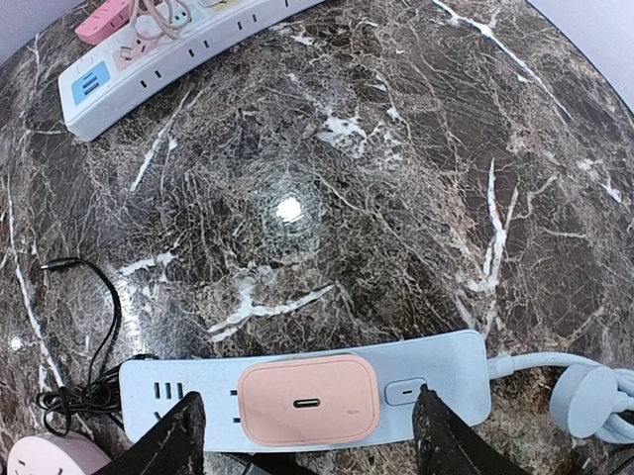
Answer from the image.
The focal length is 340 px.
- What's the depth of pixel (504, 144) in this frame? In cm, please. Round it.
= 18
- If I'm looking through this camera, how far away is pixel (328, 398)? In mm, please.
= 92
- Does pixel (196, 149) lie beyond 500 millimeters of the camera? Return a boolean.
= False
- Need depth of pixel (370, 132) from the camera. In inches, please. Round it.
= 8
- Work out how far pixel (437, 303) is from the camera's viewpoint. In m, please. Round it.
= 0.16
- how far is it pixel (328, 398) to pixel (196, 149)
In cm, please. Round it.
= 17
